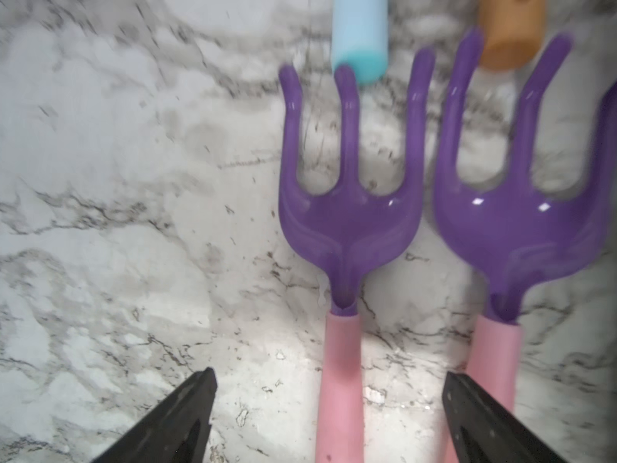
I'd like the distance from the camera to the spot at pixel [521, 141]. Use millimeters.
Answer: 108 millimeters
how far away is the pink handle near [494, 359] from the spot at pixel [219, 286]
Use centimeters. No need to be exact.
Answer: 14 centimeters
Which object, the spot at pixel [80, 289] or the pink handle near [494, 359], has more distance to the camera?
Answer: The spot at pixel [80, 289]
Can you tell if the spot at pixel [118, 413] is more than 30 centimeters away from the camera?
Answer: No
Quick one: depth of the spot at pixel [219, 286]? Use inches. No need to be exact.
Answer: 6 inches
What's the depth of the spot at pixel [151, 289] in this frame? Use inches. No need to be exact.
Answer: 6 inches
